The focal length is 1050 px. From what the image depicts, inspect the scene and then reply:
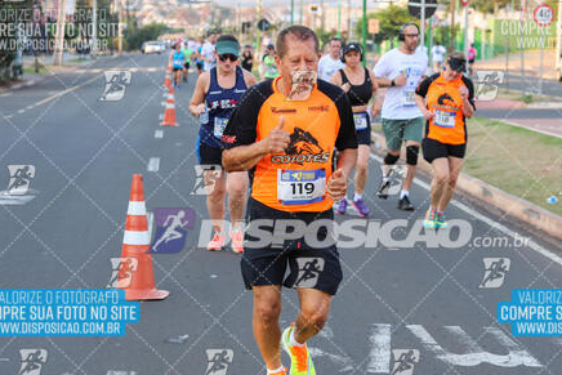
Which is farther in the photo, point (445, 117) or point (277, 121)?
point (445, 117)

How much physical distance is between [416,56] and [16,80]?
113 feet

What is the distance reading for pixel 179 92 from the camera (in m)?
38.4

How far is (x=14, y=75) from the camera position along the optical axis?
43.7 metres

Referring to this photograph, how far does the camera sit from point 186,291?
27.3ft

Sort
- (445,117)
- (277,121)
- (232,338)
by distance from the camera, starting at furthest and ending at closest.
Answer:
(445,117), (232,338), (277,121)

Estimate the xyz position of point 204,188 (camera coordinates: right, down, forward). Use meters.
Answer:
(-1.01, 0.02, 13.98)

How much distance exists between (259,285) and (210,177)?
4729 millimetres

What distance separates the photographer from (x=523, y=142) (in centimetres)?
1871

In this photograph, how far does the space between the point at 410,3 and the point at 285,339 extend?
49.9 ft

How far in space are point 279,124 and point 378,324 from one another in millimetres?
2660

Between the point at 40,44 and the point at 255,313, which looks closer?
the point at 255,313

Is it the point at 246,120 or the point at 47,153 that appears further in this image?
the point at 47,153

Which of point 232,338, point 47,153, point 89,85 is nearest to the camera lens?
point 232,338

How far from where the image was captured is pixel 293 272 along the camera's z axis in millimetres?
5555

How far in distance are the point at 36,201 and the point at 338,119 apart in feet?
26.3

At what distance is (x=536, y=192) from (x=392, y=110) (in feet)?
7.34

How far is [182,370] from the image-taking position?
624 centimetres

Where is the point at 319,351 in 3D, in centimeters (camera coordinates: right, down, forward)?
(24, 104, 666)

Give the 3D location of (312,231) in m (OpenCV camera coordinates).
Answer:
(0.16, 0.23, 5.48)

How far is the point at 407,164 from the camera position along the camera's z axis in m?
12.5

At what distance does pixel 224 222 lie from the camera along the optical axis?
10.6 metres

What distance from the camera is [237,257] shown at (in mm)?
9740
